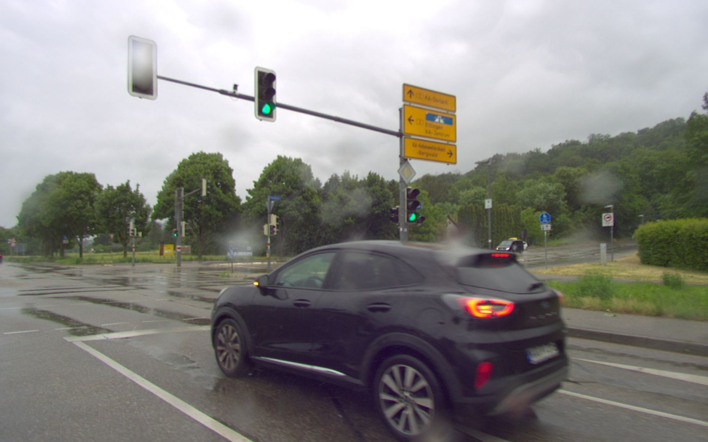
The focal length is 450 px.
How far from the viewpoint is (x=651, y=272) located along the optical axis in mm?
23809

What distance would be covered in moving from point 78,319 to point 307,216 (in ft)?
135

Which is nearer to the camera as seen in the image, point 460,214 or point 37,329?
point 37,329

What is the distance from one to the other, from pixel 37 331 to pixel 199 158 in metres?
45.8

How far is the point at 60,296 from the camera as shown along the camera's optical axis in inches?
580

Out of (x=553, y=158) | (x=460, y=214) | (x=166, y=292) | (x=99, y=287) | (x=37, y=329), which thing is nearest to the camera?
(x=37, y=329)

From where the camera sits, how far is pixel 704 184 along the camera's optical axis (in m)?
74.7

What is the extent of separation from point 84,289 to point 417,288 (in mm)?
17308

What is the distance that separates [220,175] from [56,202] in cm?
2174

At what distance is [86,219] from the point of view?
5612cm

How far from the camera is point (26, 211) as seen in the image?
62.4 m

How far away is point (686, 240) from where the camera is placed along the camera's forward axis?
23.8 m

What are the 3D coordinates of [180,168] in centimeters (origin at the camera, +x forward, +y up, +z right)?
(5050, 567, -1916)

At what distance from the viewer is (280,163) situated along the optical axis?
5041 cm

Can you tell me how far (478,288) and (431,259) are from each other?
17.1 inches

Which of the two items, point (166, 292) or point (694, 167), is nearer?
point (166, 292)

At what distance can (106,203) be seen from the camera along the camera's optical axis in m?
52.5

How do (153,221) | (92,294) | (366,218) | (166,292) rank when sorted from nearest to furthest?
(92,294)
(166,292)
(153,221)
(366,218)

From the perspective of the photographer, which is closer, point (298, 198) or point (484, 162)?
point (484, 162)

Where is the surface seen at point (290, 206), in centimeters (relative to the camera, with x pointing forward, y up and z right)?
(4825, 150, -670)

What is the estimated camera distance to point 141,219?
5361cm

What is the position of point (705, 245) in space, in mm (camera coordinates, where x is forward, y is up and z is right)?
(22038, -1182, 17156)

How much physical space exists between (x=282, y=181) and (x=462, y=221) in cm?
3465
